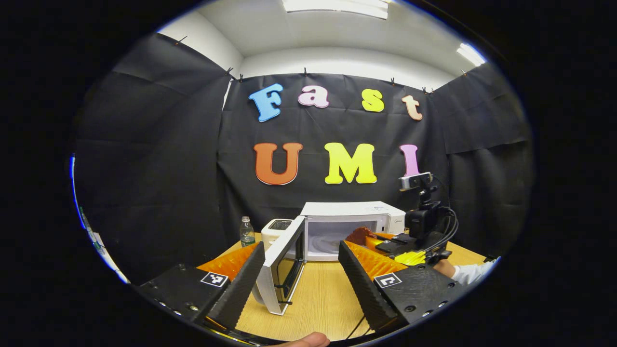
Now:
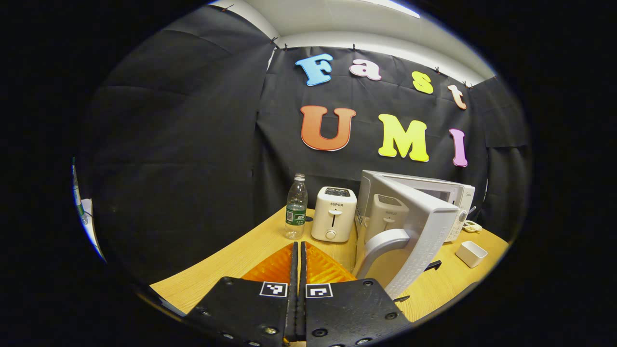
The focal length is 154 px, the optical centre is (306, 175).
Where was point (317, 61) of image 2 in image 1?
[268, 94]
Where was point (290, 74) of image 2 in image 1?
[244, 110]
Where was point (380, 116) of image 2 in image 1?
[326, 146]
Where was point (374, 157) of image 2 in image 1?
[321, 185]
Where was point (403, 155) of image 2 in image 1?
[349, 180]
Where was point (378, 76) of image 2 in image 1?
[325, 102]
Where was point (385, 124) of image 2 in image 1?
[331, 153]
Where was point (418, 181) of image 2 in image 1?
[340, 217]
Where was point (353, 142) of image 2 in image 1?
[301, 174]
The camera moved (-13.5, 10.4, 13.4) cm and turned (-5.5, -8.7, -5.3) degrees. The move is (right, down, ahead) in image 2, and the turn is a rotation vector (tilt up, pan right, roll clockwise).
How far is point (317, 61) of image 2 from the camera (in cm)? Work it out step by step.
Match in image 1: (268, 94)
Lens distortion: too large to triangulate
Estimated depth ≈ 76.1 cm
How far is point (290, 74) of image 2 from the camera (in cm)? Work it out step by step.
Match in image 1: (244, 110)
Lens distortion: too large to triangulate
Estimated depth ≈ 77.7 cm
